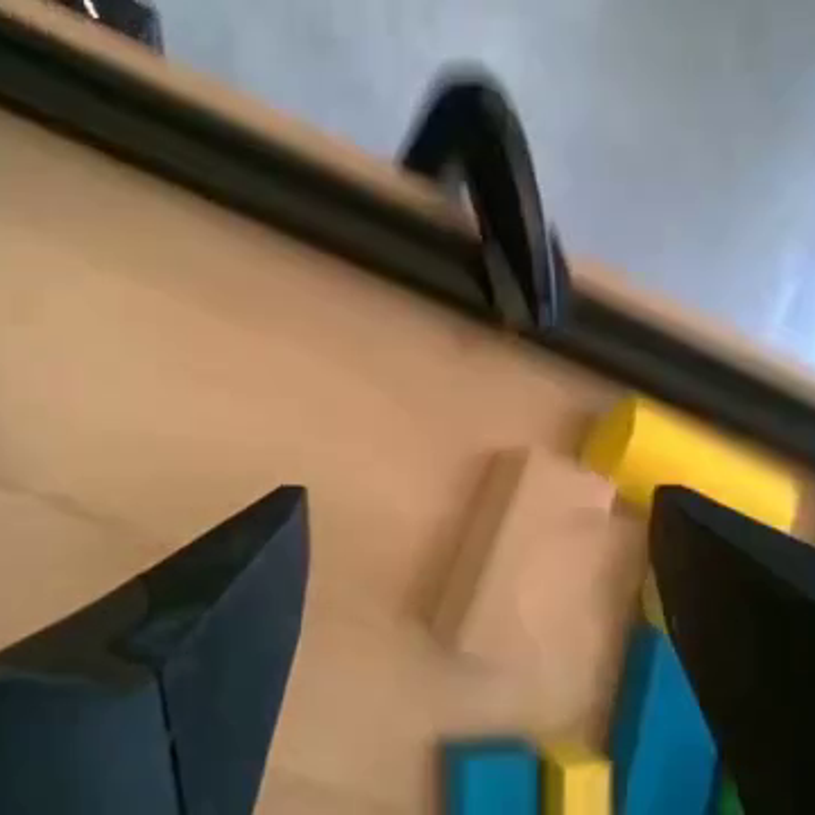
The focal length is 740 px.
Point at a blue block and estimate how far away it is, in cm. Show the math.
Location: (492, 768)
Opposite edges: (442, 776), (537, 776)
Size in the image = 537 − 442 = 95 px
True size ≈ 2.9 cm
Distance from the camera = focal length × true size / size in the image = 740 × 2.9 / 95 = 22.6 cm
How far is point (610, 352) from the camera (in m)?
0.238
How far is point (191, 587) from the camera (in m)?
0.073
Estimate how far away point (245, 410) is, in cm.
22.6
